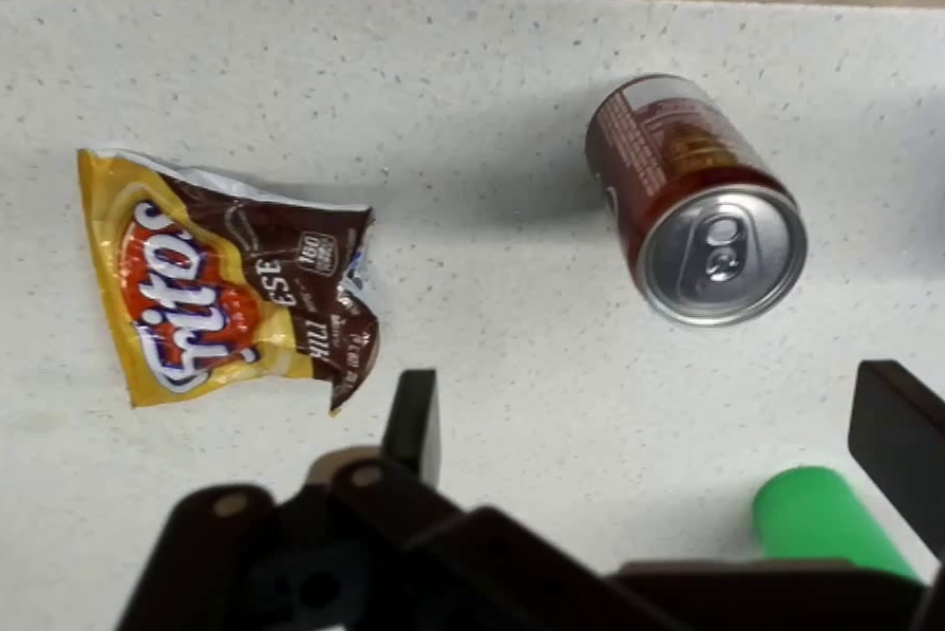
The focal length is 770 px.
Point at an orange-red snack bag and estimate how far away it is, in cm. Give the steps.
Location: (224, 257)
Opposite edges: (98, 277), (361, 285)
Apparent span = sqrt((361 - 98)^2 + (285 - 277)^2) = 263 px
Actual span: about 11.3 cm
Distance = focal length * actual span / apparent span = 770 * 11.3 / 263 = 33.1 cm
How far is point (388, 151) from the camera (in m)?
0.33
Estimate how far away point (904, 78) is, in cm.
32.2
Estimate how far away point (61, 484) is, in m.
0.42
